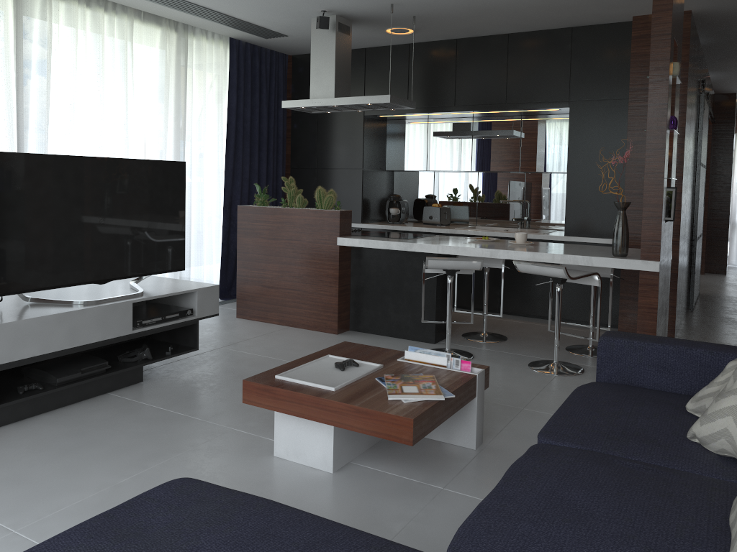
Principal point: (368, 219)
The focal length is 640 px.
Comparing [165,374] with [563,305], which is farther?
[563,305]

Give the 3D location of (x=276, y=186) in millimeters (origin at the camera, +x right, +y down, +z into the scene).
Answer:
(-999, -355, 6864)

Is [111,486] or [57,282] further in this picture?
[57,282]

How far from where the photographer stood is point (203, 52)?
5900 mm

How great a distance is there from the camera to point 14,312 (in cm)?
313

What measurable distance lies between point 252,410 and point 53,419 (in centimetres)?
95

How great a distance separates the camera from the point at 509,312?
19.0ft

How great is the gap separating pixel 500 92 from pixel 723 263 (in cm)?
531

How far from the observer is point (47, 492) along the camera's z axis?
237 centimetres

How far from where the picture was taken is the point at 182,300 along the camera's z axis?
400 cm

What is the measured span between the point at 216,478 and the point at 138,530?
0.95 meters

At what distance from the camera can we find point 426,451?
9.22 feet

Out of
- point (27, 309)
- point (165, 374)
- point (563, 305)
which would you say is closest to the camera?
point (27, 309)

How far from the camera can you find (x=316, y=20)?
5299mm

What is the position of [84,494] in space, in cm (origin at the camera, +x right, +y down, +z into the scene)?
(-105, 102, 236)

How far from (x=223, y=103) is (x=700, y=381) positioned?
15.9ft

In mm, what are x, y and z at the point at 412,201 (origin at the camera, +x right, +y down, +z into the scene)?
(479, -195, 6997)

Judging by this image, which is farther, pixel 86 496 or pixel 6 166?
pixel 6 166

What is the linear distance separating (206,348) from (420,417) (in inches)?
97.7

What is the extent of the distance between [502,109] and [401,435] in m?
4.04

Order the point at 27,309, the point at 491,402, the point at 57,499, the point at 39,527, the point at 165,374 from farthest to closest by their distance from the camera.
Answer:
the point at 165,374 → the point at 491,402 → the point at 27,309 → the point at 57,499 → the point at 39,527

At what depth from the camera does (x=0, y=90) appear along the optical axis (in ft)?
14.4

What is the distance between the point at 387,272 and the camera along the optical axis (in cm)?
488
